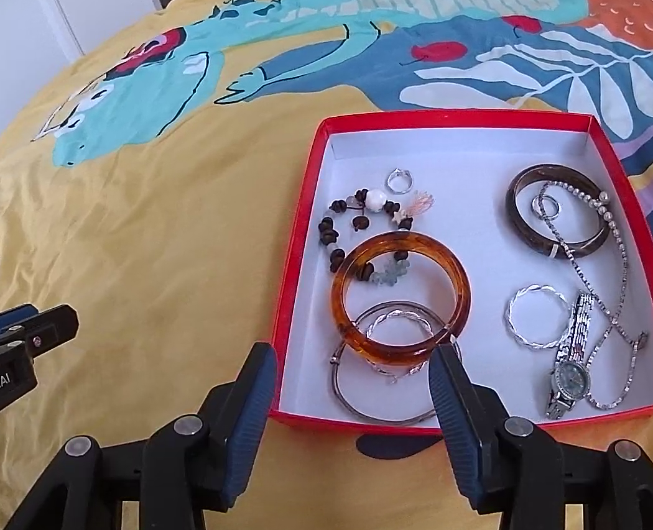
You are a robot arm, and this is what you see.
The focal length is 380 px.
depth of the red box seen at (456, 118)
approx. 9.7 inches
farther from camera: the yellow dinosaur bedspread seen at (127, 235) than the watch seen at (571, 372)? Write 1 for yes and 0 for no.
1
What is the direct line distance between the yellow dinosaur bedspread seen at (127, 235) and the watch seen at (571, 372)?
approx. 13.7 inches
